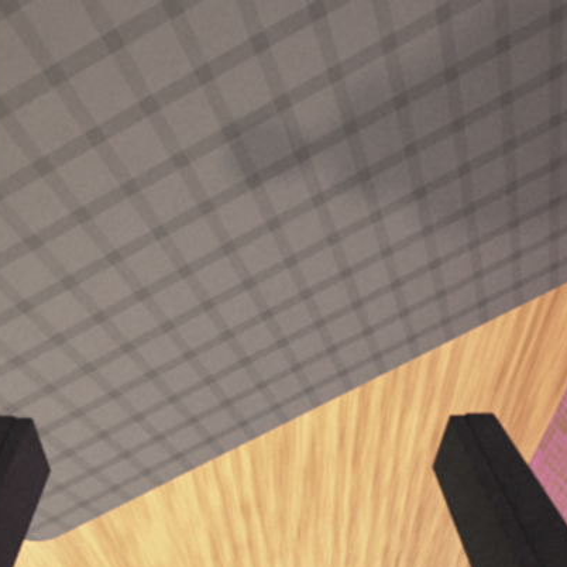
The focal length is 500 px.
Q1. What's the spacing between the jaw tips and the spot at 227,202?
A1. 5.4 inches

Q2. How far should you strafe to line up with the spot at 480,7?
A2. right 3.4 inches

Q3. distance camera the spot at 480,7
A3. 7.2 inches

